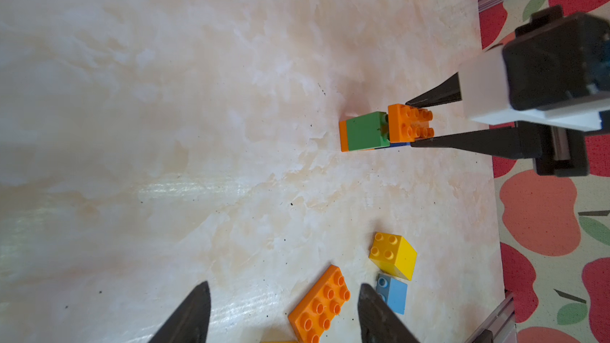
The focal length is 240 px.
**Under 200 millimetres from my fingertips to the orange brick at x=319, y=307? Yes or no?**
Yes

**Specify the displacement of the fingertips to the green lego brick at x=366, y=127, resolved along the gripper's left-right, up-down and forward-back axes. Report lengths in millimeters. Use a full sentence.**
Relative to the gripper's fingertips, the green lego brick at x=366, y=127 is positioned 81 millimetres to the right, 5 millimetres up and 160 millimetres forward.

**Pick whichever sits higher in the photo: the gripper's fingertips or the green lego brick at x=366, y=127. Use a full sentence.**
In the photo, the green lego brick at x=366, y=127 appears higher than the gripper's fingertips.

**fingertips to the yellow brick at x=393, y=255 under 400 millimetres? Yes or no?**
Yes

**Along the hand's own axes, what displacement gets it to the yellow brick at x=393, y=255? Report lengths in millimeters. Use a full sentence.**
Measured from the fingertips in the gripper frame, the yellow brick at x=393, y=255 lies 117 millimetres to the right, 116 millimetres down and 124 millimetres forward.

